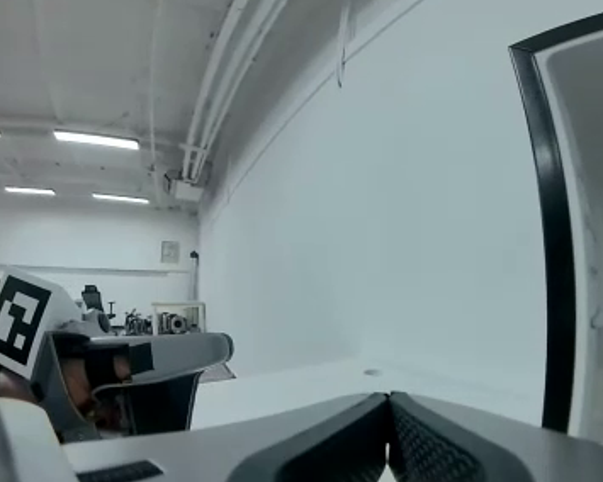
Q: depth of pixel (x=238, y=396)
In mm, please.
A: 599 mm from the camera.
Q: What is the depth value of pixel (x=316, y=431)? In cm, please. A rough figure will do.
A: The depth is 7 cm.
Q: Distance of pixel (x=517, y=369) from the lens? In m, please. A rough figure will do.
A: Estimated at 0.36 m.
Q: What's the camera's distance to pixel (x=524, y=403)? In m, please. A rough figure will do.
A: Close to 0.33 m.
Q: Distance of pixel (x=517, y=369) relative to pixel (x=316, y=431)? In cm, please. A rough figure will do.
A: Roughly 56 cm in a straight line.
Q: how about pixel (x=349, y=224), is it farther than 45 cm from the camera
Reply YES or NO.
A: YES
